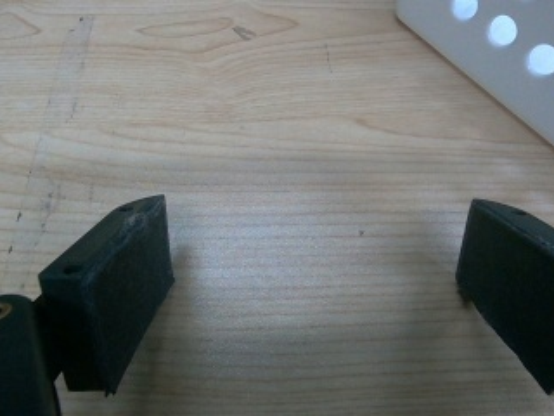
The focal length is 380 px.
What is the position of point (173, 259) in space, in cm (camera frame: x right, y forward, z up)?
(-2.9, 10.5, -1.4)

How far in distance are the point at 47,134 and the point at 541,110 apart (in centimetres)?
15.9

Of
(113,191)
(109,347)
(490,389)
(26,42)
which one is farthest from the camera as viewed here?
(26,42)

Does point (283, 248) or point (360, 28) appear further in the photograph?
point (360, 28)

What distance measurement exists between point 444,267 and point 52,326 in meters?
0.092

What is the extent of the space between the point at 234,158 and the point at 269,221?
0.96 inches

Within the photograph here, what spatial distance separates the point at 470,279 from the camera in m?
0.091

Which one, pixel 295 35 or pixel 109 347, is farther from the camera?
pixel 295 35

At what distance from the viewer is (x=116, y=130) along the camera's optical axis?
124 mm

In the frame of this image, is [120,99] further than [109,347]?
Yes

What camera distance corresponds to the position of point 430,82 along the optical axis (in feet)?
0.435

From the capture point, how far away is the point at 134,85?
0.133 metres

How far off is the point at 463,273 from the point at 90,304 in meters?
0.087

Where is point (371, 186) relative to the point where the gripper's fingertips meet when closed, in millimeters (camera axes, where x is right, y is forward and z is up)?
(18, 0, 14)

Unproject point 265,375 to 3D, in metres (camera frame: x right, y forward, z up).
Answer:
(-0.003, 0.091, -0.040)

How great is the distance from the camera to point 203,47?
0.465ft

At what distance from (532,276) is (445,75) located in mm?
92

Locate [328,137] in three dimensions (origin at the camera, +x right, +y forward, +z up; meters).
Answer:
(0.017, 0.122, 0.023)

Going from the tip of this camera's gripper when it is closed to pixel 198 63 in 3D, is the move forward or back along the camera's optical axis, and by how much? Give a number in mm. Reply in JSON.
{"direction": "forward", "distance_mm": 25}

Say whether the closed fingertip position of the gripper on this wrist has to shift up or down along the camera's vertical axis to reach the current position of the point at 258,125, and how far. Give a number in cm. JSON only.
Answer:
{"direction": "up", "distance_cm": 3.5}

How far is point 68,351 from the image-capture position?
0.064m

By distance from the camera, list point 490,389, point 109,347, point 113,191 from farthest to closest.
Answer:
point 113,191 → point 490,389 → point 109,347

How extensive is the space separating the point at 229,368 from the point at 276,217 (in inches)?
1.66

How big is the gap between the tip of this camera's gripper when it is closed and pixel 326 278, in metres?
0.017

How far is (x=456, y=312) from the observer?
0.317 feet

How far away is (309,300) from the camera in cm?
9.9

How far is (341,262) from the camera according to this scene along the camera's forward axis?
10.3 centimetres
